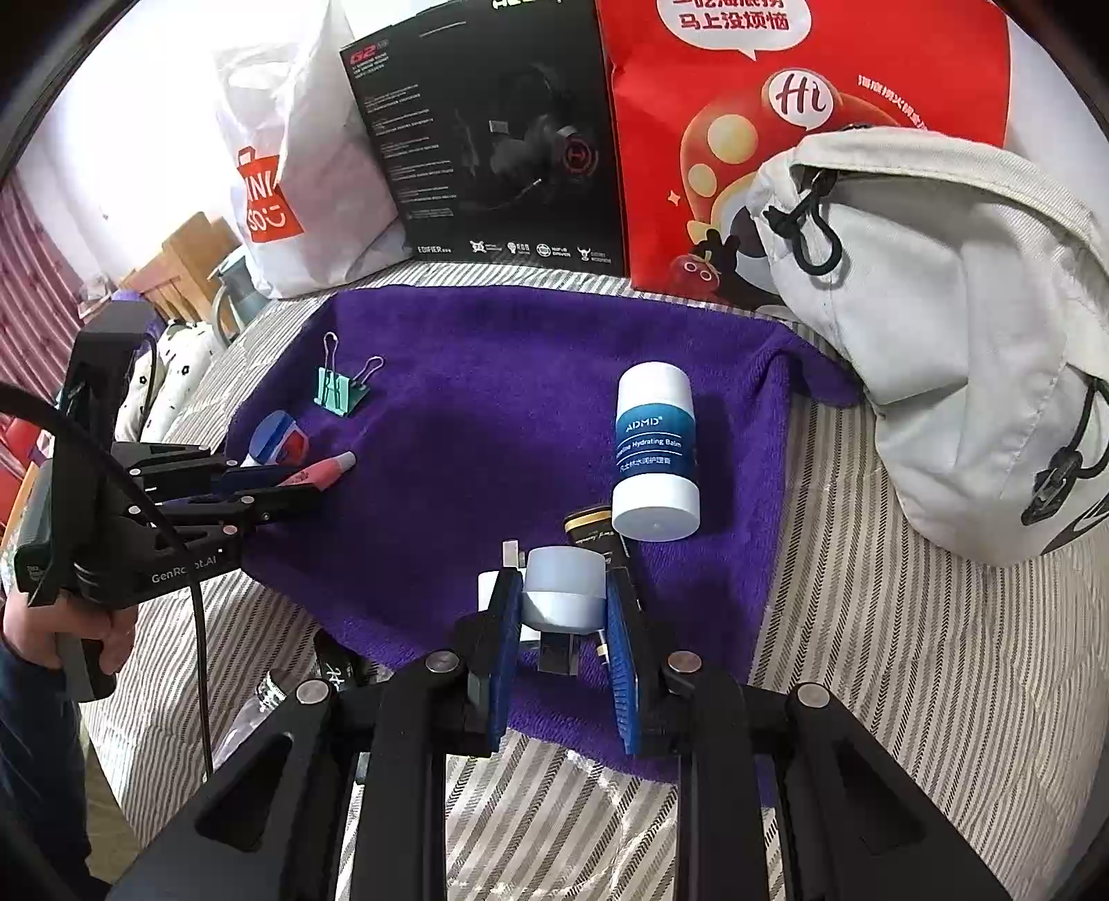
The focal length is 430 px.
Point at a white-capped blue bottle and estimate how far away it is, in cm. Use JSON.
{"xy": [656, 495], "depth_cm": 15.5}
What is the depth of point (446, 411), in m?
0.242
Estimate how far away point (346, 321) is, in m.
0.289
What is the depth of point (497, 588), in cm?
10.6
